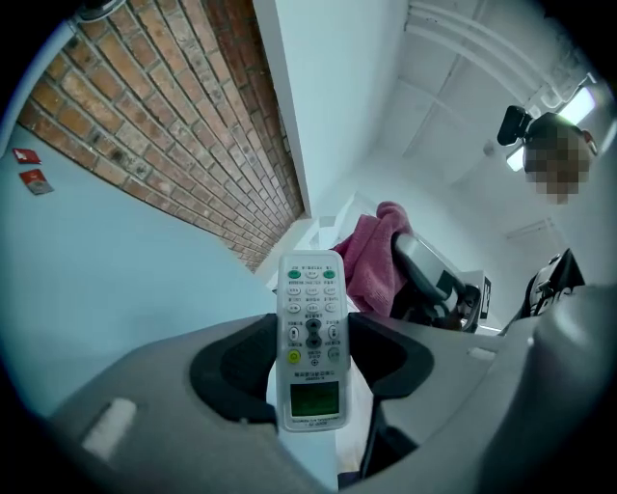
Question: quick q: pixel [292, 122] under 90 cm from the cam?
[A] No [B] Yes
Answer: B

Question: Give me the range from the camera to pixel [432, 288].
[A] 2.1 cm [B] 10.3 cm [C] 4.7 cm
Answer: B

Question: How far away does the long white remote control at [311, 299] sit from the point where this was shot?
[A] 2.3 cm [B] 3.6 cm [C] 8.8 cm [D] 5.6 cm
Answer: C

